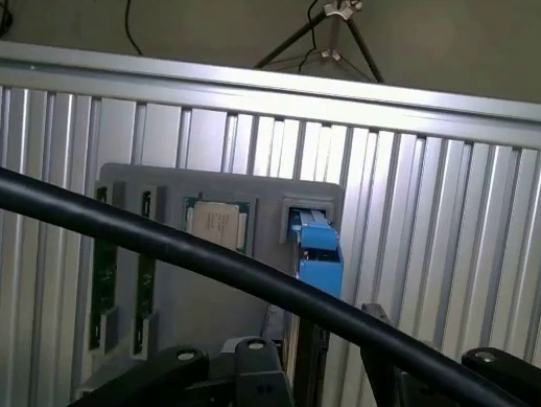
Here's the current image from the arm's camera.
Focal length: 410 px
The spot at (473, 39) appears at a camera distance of 112.3 cm.
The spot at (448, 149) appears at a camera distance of 33.4 cm.
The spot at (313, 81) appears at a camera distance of 33.9 cm.
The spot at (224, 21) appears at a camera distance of 117.8 cm.
